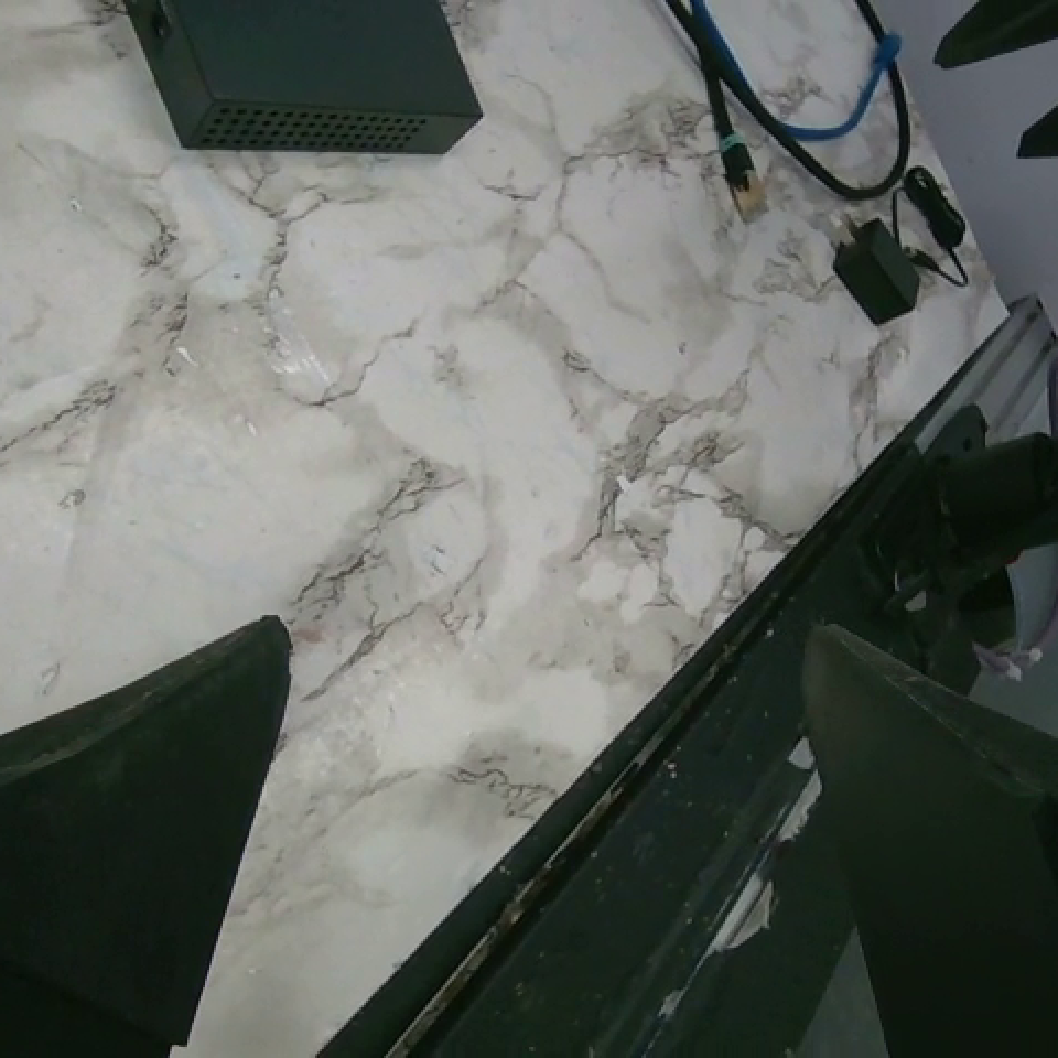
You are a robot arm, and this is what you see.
Can you estimate how far the black perforated box @ (254, 76) is from the black adapter @ (876, 270)? Give it in centimetres.

36 centimetres

Quick check: width of the black adapter @ (876, 270)? Give it in centimetres.

4 centimetres

camera to the black adapter @ (876, 270) distance pls
Give it in centimetres.

49 centimetres

